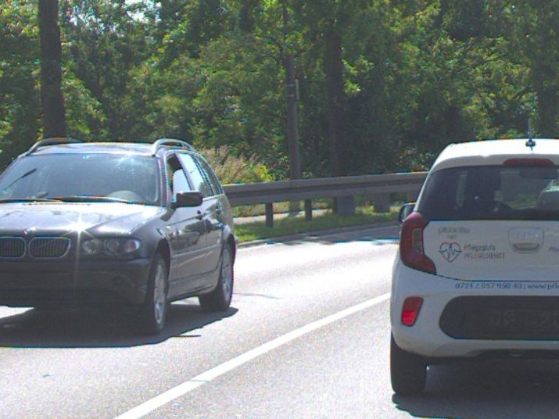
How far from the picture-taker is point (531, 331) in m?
14.6

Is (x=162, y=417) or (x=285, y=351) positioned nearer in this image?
(x=162, y=417)

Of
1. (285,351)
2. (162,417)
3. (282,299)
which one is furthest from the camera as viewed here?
(282,299)

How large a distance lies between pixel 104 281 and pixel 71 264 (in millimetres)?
289

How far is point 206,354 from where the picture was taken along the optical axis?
18.2 m

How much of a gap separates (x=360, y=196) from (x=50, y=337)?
83.6 ft

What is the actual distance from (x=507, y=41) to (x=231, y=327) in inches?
1640

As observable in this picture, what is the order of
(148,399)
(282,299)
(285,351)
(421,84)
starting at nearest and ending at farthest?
(148,399), (285,351), (282,299), (421,84)

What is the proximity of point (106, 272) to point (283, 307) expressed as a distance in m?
3.17

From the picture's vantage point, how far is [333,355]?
60.4 ft

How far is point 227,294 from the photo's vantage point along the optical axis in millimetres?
24505

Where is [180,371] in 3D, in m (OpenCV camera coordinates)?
(-0.63, 1.02, 17.01)

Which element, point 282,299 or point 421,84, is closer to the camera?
point 282,299

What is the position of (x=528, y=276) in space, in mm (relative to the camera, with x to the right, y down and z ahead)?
(1358, 362, 14585)

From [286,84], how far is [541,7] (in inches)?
269

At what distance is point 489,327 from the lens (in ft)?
46.7

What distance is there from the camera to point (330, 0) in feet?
149

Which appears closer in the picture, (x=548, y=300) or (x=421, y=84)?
(x=548, y=300)

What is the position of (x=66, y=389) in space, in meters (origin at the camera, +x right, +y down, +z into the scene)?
(-1.26, 1.06, 15.97)

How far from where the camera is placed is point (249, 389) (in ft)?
52.2

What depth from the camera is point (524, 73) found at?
62.3 meters

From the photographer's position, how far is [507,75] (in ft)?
205

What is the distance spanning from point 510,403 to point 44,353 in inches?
170
